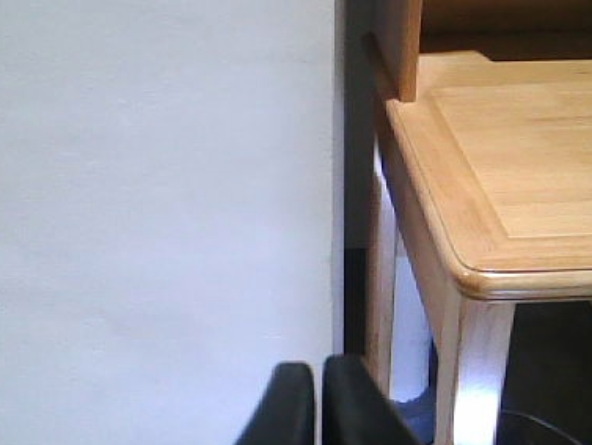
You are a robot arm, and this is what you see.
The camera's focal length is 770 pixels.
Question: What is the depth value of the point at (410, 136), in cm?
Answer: That's 68.4 cm.

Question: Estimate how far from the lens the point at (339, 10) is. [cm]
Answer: The point at (339, 10) sits about 69.8 cm away.

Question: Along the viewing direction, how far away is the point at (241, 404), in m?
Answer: The depth is 0.926 m.

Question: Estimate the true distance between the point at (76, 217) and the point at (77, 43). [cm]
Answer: Estimated: 18.2 cm.

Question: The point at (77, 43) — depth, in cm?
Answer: 70.4 cm, roughly.

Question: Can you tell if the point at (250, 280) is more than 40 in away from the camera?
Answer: No

